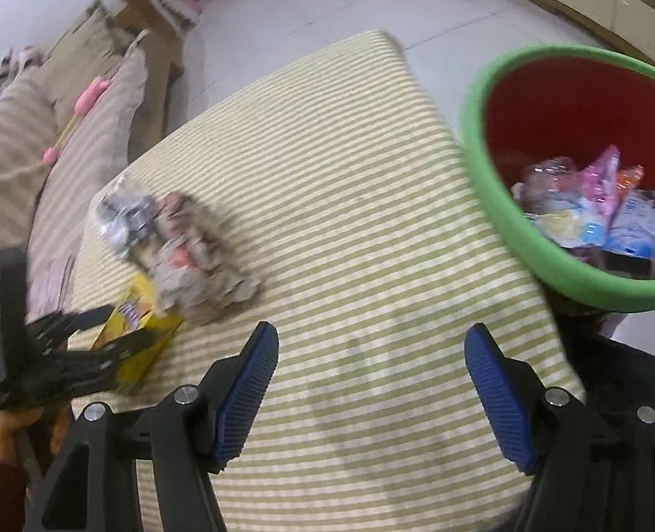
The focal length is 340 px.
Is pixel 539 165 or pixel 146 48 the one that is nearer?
pixel 539 165

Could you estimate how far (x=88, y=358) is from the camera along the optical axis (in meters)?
0.195

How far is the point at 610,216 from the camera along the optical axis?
0.743 ft

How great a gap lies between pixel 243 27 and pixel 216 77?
499mm

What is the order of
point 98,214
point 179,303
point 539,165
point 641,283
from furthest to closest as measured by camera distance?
point 98,214 → point 539,165 → point 179,303 → point 641,283

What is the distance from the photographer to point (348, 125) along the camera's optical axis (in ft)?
0.967

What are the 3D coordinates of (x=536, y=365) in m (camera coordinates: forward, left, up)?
(0.168, -0.122, -0.062)

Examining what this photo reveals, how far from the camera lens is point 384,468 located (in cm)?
18.4

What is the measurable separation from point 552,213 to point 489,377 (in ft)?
0.745

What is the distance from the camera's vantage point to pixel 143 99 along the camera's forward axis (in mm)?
1038

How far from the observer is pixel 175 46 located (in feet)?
5.603

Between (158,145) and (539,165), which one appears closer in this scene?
(539,165)

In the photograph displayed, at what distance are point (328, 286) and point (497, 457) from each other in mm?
163

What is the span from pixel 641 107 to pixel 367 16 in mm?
1308

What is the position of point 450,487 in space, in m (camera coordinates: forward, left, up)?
(0.164, -0.069, -0.137)

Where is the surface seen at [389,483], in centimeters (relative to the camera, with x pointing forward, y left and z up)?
(17.9, -3.4, -13.8)

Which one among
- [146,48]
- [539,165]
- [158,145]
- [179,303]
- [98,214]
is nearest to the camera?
[179,303]

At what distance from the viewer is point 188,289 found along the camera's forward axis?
0.217m

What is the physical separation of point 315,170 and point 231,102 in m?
0.205

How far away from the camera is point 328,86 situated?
0.329 m

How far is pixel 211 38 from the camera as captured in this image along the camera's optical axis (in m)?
1.722

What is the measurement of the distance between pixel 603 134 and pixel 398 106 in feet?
0.751

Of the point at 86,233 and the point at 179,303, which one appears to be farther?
the point at 86,233
